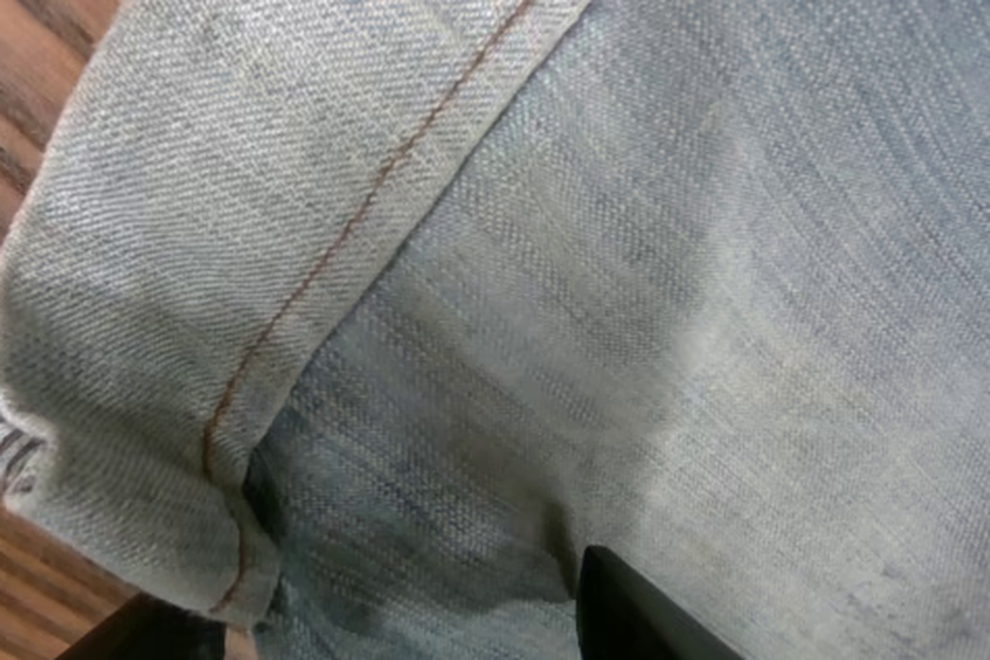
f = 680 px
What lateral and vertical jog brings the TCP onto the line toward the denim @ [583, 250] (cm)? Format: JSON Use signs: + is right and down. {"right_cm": 2.3, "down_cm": -4.5}
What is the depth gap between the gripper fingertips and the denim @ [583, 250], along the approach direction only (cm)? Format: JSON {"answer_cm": 1.2}
